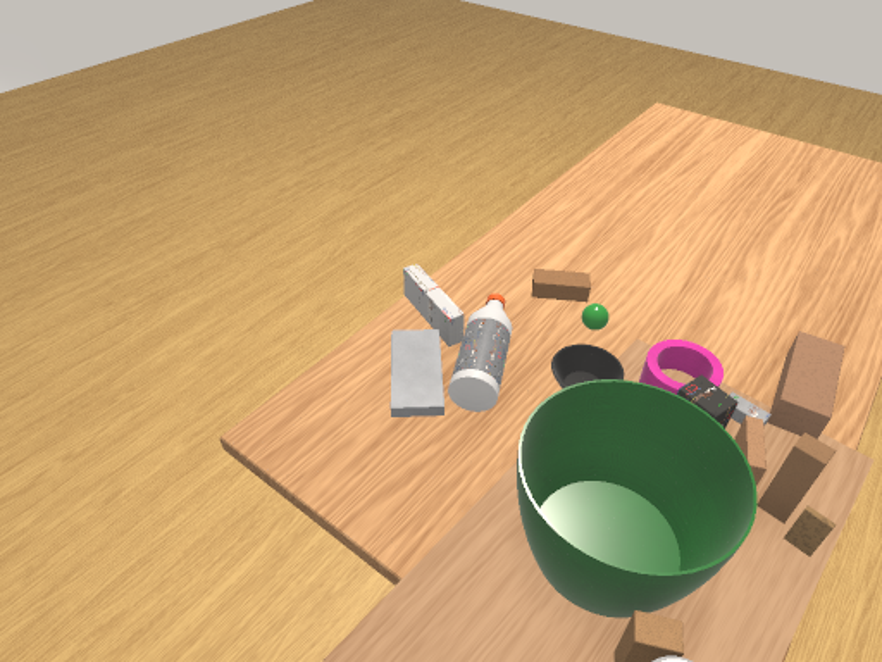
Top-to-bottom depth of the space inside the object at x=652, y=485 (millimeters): 153 mm
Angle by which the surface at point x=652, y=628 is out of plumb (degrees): 90°
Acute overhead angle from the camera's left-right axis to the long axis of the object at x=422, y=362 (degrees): 87°
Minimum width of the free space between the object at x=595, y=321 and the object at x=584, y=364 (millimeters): 72 mm
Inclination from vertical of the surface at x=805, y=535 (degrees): 0°
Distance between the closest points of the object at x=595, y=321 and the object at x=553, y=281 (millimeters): 40 mm
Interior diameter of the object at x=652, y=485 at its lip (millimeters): 225 mm
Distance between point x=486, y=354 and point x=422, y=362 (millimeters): 105 mm
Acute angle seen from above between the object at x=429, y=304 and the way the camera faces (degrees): 31°
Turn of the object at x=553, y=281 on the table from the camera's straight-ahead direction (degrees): 83°
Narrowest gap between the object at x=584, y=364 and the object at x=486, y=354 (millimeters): 65 mm
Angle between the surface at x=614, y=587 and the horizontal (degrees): 84°
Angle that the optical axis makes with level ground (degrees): 42°
